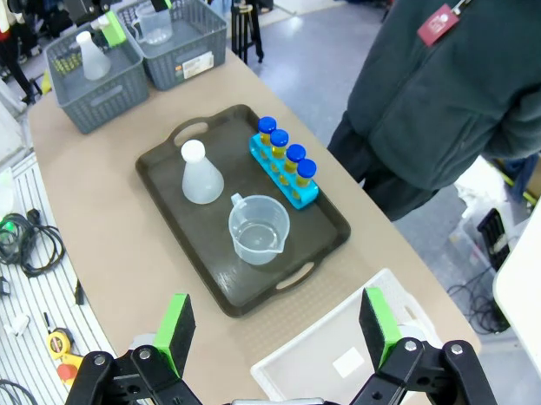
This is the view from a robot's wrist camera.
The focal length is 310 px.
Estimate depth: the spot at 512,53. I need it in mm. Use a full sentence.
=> The spot at 512,53 lies at roughly 351 millimeters from the camera.
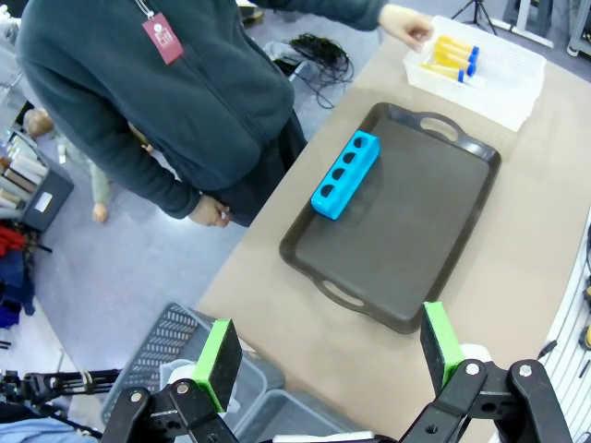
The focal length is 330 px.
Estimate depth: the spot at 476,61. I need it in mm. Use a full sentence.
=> The spot at 476,61 lies at roughly 643 millimeters from the camera.
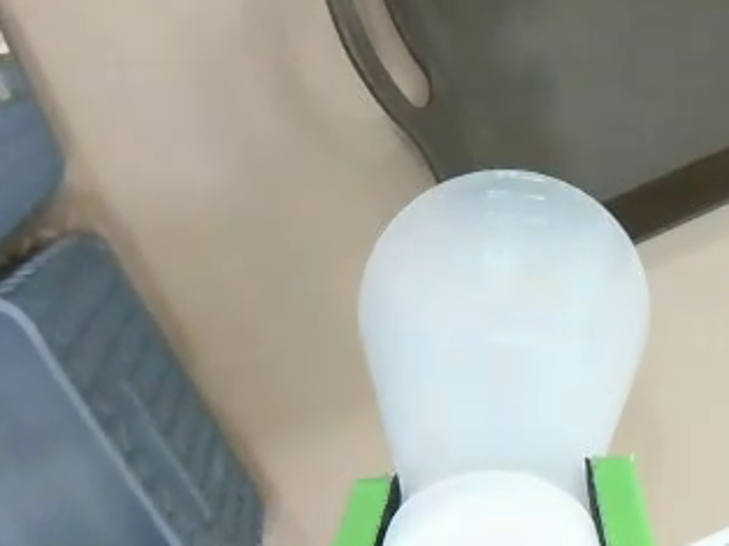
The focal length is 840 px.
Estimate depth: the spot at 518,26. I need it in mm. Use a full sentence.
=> The spot at 518,26 lies at roughly 385 millimeters from the camera.
